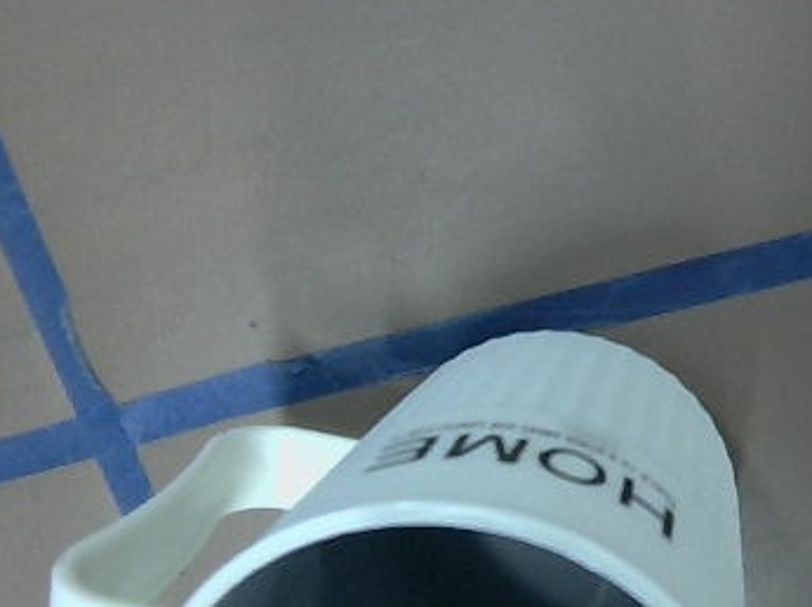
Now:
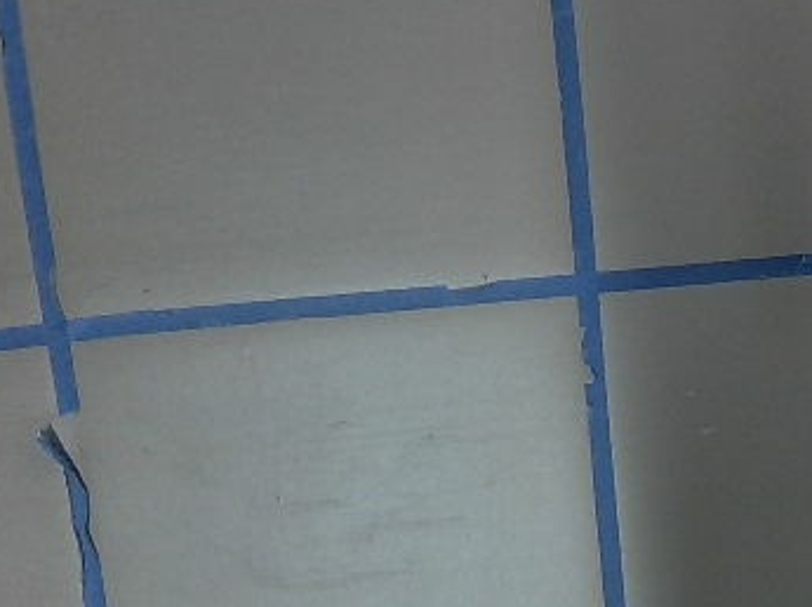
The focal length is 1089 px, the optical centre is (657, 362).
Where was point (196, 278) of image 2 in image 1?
[348, 278]
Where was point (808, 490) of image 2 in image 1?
out of view
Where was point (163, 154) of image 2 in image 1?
[227, 22]
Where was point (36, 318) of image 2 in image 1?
[66, 402]
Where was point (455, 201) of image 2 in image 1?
out of view
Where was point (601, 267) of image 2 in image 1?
out of view
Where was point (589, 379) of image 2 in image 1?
out of view
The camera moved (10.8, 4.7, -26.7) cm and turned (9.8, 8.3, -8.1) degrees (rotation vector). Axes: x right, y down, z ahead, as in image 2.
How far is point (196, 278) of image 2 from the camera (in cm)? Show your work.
Same point in image 1: (348, 278)
Lens distortion: small
With the camera's turn undone = (348, 278) rotated by (-9.8, -8.3, 8.1) degrees = (173, 408)
Shift in y = 408 - 278 = 130 px
Pixels from centre = 408 - 362 = 46 px
Depth = (focal length * move down - pixels from centre * move ahead) / shift = (1089 * 4.7 - 46 * (-26.7)) / 130 = (5118.3 - (-1228.2)) / 130 = 6346.5 / 130 = 48.8 cm
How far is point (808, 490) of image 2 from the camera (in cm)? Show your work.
Same point in image 1: out of view, so can't triangulate
Depth by eye: about 51.9 cm
